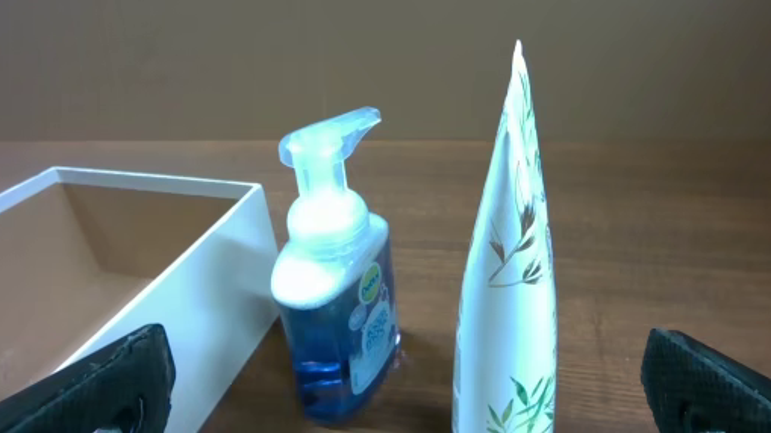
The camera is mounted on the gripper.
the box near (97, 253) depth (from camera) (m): 0.404
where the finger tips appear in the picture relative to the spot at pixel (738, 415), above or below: above
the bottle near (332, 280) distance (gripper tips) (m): 0.156
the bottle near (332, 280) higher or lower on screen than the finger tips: higher
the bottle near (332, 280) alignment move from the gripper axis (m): 0.045 to the left, then 0.079 down
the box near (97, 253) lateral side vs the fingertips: left
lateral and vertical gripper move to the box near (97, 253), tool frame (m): 0.270 to the left, then 0.159 down
